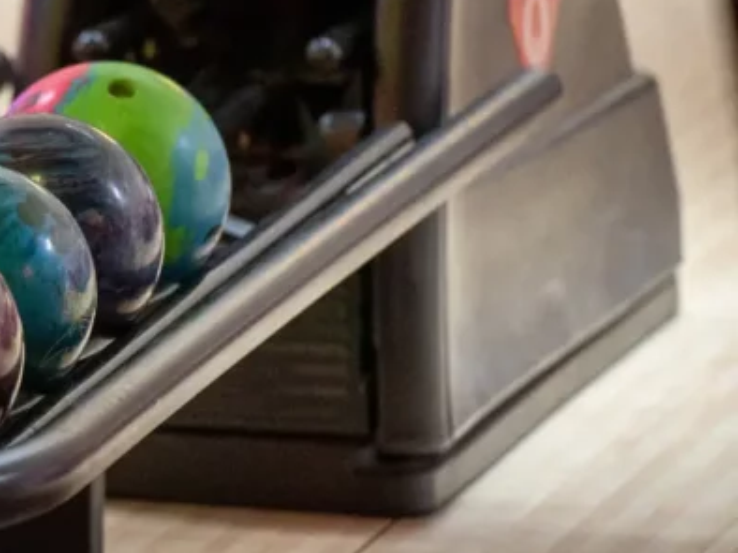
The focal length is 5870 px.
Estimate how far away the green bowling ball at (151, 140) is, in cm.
503.5
